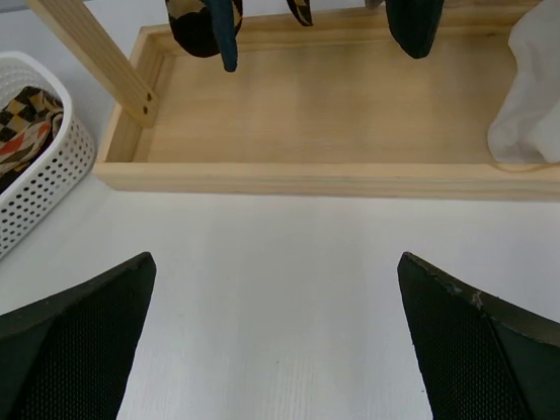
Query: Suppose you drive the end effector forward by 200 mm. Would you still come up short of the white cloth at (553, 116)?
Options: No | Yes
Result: No
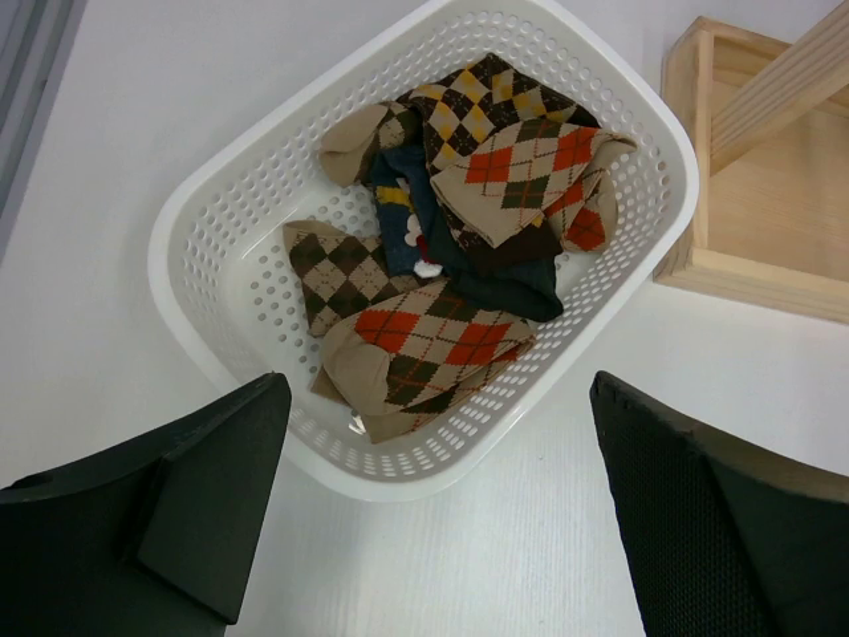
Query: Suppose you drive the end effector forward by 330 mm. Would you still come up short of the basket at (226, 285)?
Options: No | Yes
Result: No
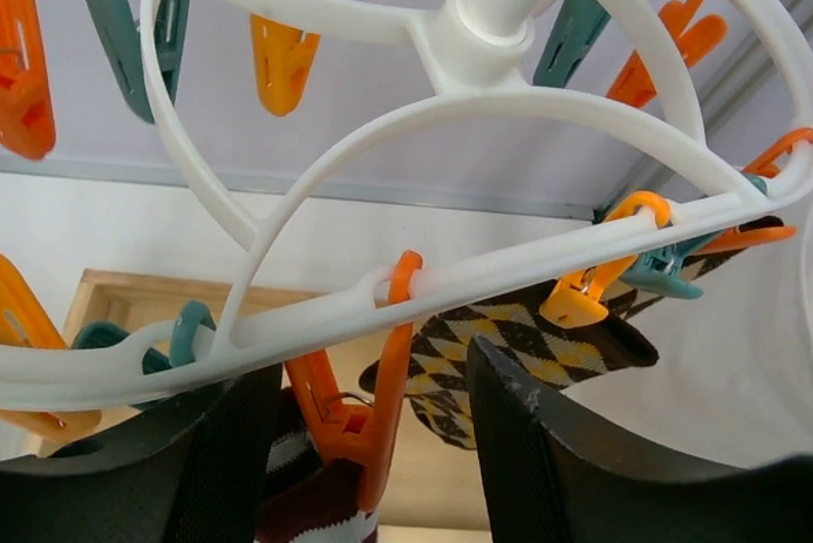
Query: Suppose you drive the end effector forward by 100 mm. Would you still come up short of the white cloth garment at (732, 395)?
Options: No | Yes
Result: No
